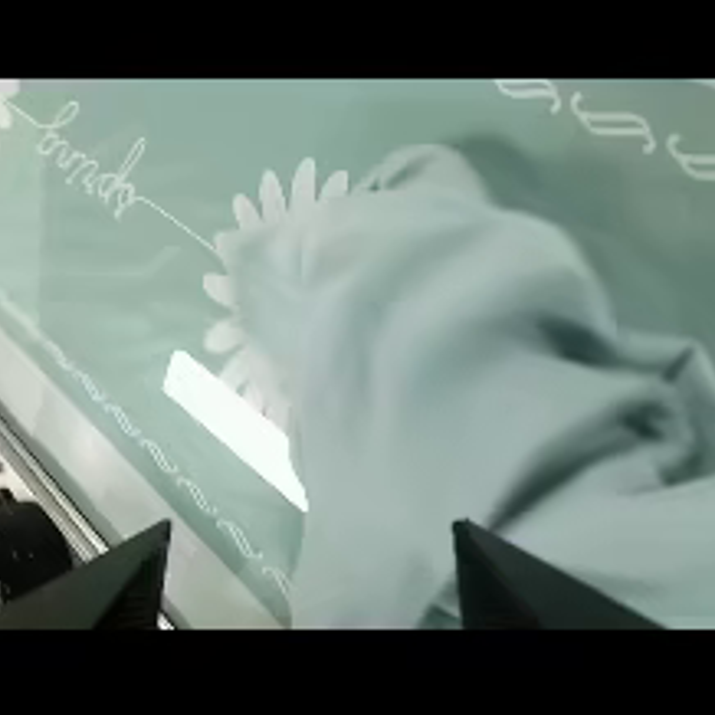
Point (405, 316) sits 0.29 metres from the camera.
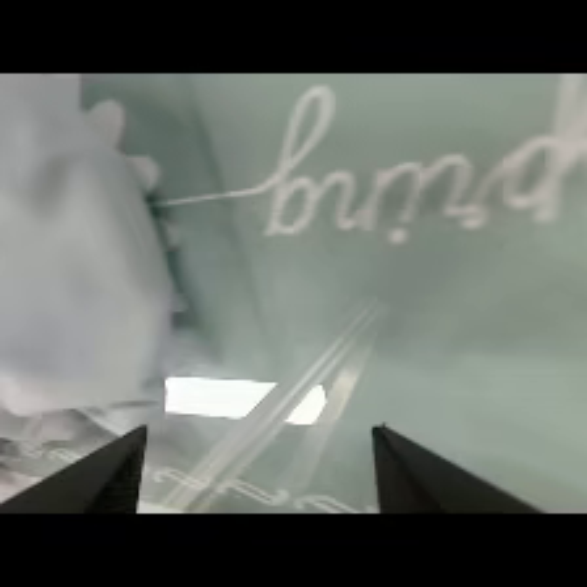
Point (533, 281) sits 0.15 metres from the camera.
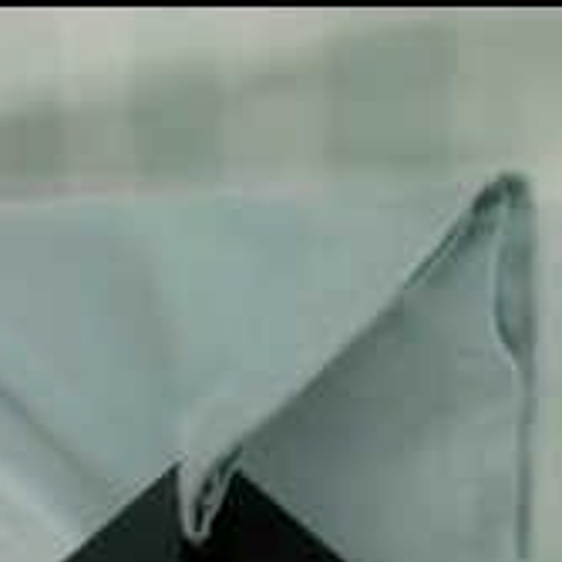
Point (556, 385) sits 0.23 metres from the camera.
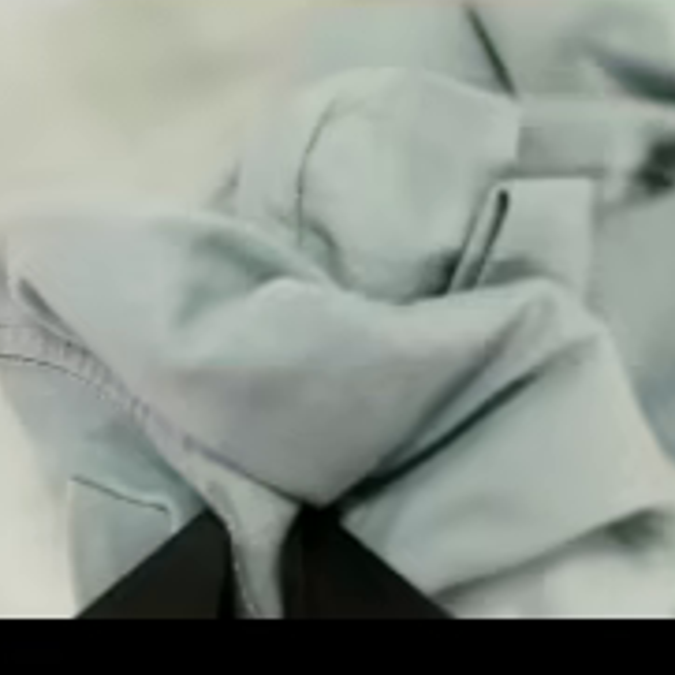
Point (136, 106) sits 0.26 metres from the camera.
